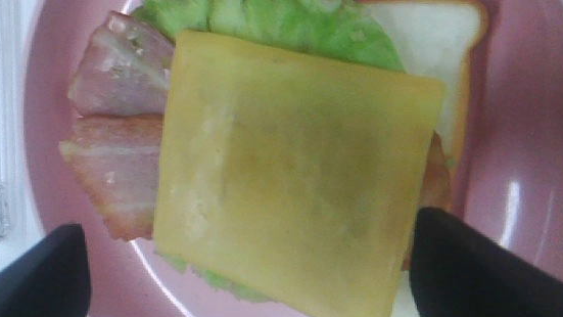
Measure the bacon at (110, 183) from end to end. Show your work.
Physical size ≈ 4.7 cm
Edges: (110, 116), (110, 234)
Apparent size = 234 - 116 = 118 px
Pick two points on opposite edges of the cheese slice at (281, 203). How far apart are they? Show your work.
Physical size ≈ 7.8 cm
Edges: (263, 293), (311, 57)
Apparent size = sqrt((311 - 263)^2 + (293 - 57)^2) = 241 px
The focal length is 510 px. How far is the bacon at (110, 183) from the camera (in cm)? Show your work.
Distance from the camera = focal length * physical size / apparent size = 510 * 4.7 / 118 = 20.3 cm
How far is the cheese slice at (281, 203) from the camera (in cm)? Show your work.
Distance from the camera = focal length * physical size / apparent size = 510 * 7.8 / 241 = 16.5 cm
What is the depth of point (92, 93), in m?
0.186
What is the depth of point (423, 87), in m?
0.137
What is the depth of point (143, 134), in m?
0.180
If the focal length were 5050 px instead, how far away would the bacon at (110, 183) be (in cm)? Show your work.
Distance from the camera = focal length * physical size / apparent size = 5050 * 4.7 / 118 = 201.1 cm
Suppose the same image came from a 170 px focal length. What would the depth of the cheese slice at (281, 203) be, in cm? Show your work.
Distance from the camera = focal length * physical size / apparent size = 170 * 7.8 / 241 = 5.5 cm
